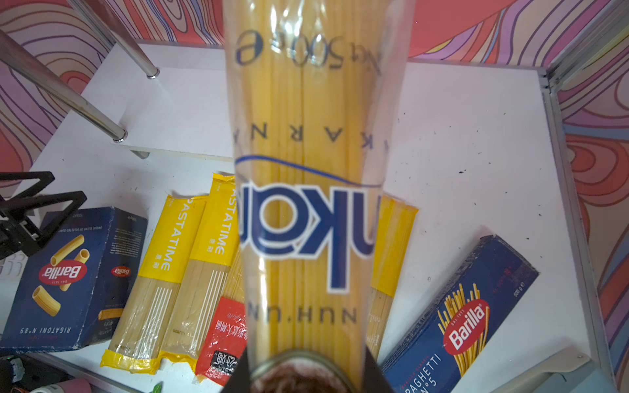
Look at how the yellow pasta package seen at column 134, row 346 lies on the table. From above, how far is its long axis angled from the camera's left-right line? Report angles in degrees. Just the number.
83
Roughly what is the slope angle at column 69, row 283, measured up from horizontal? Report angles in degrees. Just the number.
5
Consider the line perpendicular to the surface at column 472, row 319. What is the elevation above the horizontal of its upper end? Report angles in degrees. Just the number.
83
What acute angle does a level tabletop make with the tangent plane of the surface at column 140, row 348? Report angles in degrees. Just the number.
7
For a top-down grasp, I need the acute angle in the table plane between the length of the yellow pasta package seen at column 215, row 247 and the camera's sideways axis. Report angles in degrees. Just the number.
82
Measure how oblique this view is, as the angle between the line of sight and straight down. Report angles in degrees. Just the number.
22
